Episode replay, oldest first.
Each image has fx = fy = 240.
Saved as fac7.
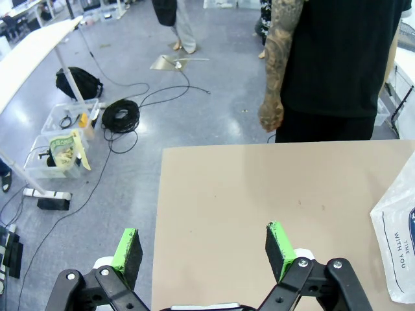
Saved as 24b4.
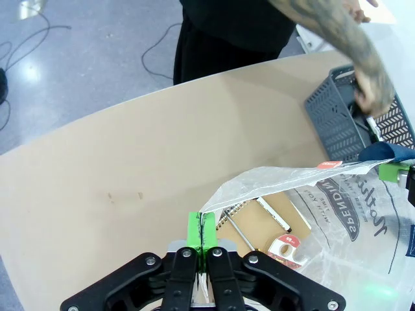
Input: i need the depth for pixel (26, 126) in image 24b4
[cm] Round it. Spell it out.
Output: one hundred twenty-seven centimetres
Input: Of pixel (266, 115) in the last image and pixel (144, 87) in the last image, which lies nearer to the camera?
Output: pixel (266, 115) in the last image
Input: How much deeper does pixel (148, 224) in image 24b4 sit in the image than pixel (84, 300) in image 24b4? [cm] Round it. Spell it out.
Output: thirty-four centimetres
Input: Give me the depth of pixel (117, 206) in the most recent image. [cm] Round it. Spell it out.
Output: forty-one centimetres
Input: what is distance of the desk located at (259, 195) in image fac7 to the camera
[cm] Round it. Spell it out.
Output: fifty-two centimetres
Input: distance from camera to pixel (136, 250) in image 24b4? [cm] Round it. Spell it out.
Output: thirty-nine centimetres
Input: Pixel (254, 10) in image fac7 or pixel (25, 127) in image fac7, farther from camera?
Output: pixel (254, 10) in image fac7
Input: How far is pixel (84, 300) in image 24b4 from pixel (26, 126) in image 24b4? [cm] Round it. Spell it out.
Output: one hundred seventy-three centimetres
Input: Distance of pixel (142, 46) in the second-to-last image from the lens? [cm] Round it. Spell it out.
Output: two hundred ninety centimetres
